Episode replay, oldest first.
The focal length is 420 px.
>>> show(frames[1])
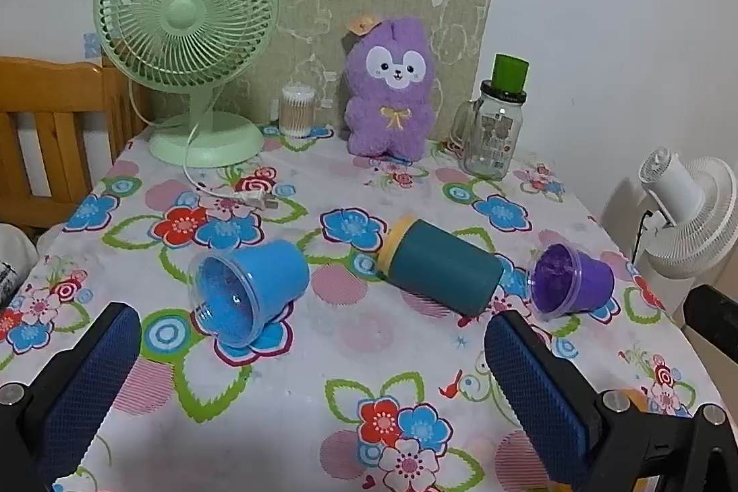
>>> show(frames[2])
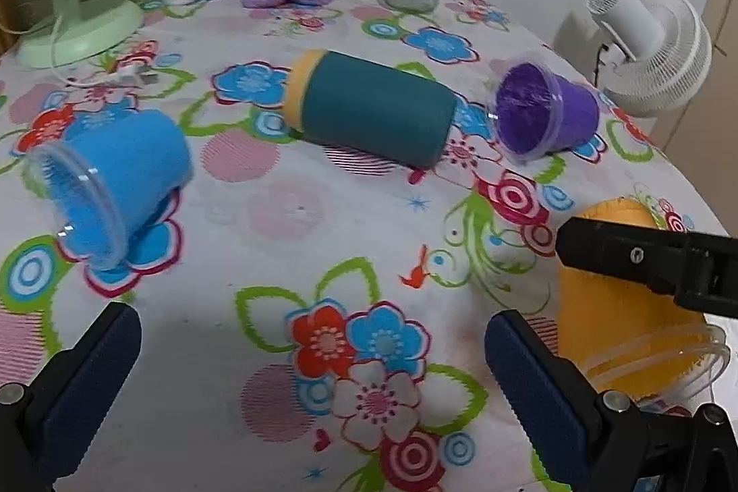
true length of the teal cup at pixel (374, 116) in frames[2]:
4.3 inches.
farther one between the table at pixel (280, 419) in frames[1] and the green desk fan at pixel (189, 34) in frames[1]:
The green desk fan.
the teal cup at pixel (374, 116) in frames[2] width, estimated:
2.3 inches.
